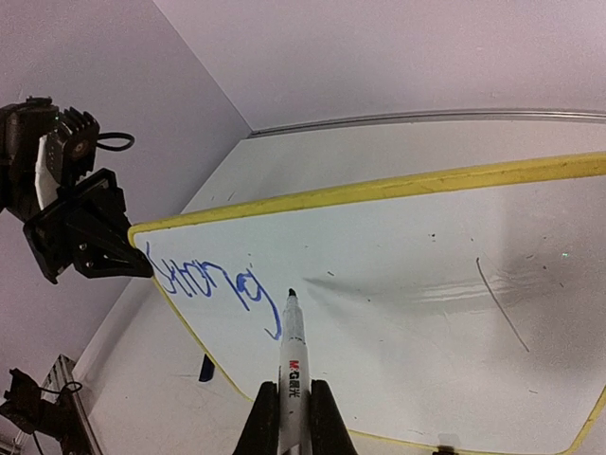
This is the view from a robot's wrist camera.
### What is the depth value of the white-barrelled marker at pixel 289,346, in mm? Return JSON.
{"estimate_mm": 108}

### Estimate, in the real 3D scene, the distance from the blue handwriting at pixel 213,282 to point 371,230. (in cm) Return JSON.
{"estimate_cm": 11}

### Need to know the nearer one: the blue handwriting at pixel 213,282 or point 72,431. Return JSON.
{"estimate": "blue handwriting at pixel 213,282"}

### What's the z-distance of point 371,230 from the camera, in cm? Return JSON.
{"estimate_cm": 12}

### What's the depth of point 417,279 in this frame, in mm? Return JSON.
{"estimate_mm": 123}

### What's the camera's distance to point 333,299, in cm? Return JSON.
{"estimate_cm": 15}

